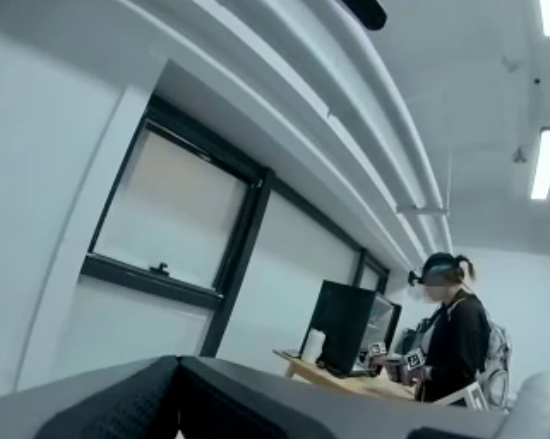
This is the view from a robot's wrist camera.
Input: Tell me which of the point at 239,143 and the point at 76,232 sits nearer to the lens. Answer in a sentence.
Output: Between the point at 239,143 and the point at 76,232, the lens is nearest to the point at 76,232.
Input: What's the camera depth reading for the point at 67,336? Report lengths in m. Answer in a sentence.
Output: From the lens, the point at 67,336 is about 0.84 m away.
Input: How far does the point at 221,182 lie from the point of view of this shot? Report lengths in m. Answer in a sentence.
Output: The z-distance from the camera to the point at 221,182 is 1.52 m.
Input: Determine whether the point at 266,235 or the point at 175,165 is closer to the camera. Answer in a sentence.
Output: Between the point at 266,235 and the point at 175,165, the one that comes first in depth is the point at 175,165.
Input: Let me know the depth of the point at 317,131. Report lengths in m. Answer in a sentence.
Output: The photo places the point at 317,131 at a depth of 1.62 m.
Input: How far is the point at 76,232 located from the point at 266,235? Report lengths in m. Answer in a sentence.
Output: From the point at 76,232 to the point at 266,235 it is 1.25 m.
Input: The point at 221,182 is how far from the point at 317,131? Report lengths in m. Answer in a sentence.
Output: The distance of the point at 317,131 from the point at 221,182 is about 0.66 m.
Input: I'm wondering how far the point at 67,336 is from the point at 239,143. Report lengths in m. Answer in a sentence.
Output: The estimated distance from the point at 67,336 to the point at 239,143 is 1.39 m.
